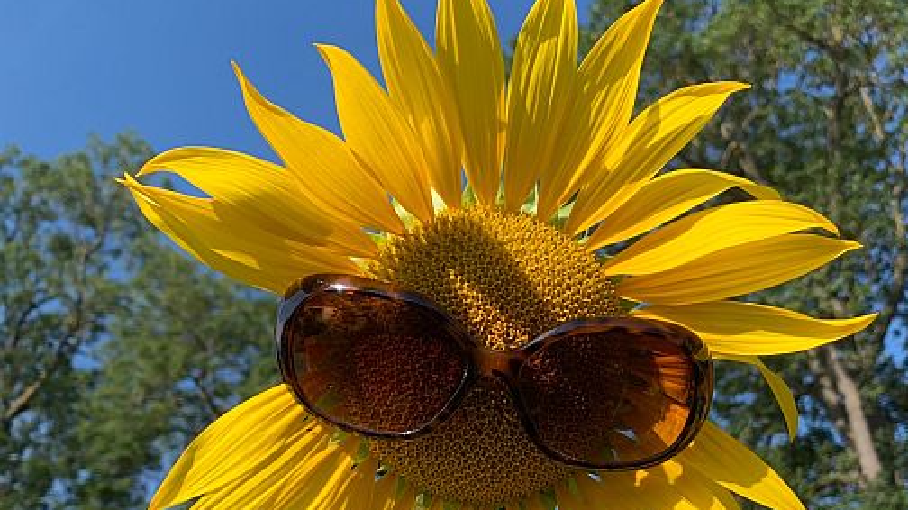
What is the true length of the brown sunglasses at x=444, y=361, not its size in pixels in mm?
144mm
Could you tell me the width of the sunglass lens at x=611, y=395 in mm?
61mm
How far back from the lens is the sunglass lens at x=611, y=395 in mm?
505mm
For a two-finger grasp, how wide is the sunflower center disk at x=498, y=316 in mm?
99mm
How far is the brown sunglasses at x=444, y=361 to the sunflower center disk at x=498, y=316 in mm?
25mm
What is the longest measurement of the sunglasses frame at x=498, y=361 in mm?
144mm
So how far is the sunglass lens at x=611, y=395 from the sunglasses frame at x=498, y=361 in mm?
43mm
